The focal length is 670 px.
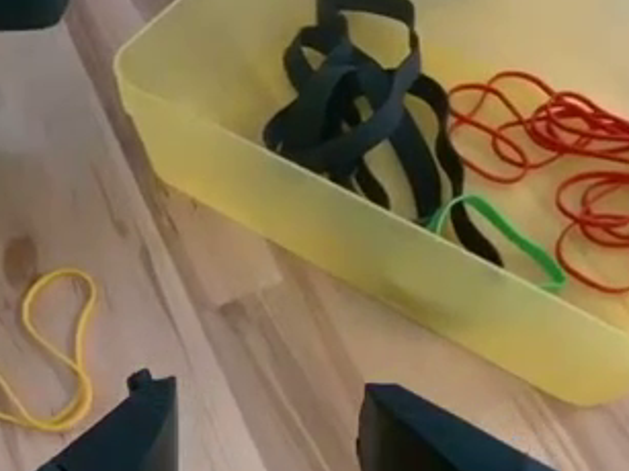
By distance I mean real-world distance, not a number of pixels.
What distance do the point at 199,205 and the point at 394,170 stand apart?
99 mm

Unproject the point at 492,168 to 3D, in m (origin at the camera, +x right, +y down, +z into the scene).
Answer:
(0.087, -0.033, 0.356)

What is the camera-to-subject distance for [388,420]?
0.299 feet

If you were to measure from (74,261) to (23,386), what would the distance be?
6.5cm

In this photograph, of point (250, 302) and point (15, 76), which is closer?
point (250, 302)

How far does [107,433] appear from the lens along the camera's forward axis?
7.9 centimetres

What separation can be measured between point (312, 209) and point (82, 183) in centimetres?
12.8

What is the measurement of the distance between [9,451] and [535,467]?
0.235 metres

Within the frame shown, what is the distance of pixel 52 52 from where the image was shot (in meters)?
0.381

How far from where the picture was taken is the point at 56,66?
0.375 metres

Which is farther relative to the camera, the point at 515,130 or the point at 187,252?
the point at 515,130

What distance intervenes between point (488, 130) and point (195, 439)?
0.720ft

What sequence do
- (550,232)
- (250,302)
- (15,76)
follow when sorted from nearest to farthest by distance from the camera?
1. (250,302)
2. (550,232)
3. (15,76)

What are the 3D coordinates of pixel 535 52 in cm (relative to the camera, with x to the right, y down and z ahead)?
(12.2, -10.2, 40.6)

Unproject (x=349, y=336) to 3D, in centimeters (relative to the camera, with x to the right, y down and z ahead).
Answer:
(1.4, 4.5, 29.6)

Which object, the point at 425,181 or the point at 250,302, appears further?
the point at 425,181

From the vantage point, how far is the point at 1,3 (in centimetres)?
26.9

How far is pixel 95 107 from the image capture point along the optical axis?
35.9 cm

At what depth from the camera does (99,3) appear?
410 mm

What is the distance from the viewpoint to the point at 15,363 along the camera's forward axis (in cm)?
27.0

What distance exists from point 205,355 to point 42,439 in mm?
76

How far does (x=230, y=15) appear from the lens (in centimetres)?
35.8

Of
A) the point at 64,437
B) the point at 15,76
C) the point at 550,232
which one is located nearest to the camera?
the point at 64,437
